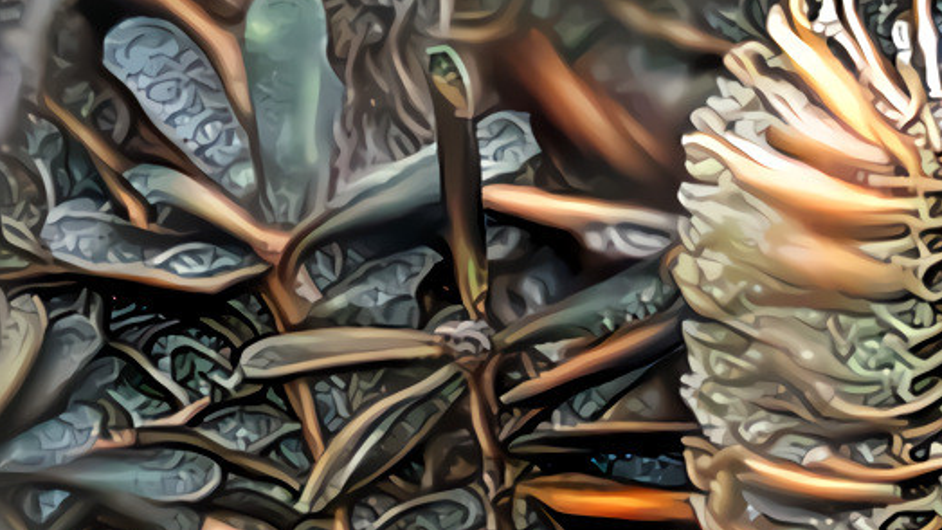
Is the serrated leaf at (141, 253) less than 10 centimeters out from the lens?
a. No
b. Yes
a

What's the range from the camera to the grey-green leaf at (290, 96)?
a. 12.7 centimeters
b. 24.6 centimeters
b

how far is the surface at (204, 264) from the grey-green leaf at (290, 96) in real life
2.2 centimeters

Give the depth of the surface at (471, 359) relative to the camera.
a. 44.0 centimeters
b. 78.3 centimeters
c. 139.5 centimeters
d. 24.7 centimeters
d

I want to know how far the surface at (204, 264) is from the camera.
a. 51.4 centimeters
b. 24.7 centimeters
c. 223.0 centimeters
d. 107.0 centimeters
b

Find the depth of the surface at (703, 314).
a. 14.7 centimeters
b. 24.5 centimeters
b

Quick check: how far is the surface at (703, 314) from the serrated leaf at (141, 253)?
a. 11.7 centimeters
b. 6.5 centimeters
b

